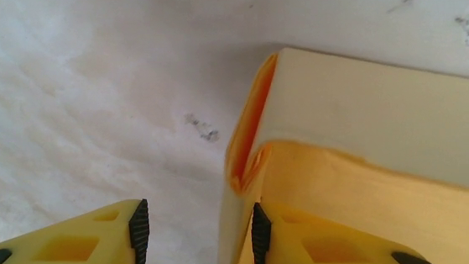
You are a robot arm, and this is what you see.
The distance between the lens and the box at (372, 112) is 77 millimeters.
I need to move sideways to line up with the box at (372, 112), and the move is 40 millimeters to the right.
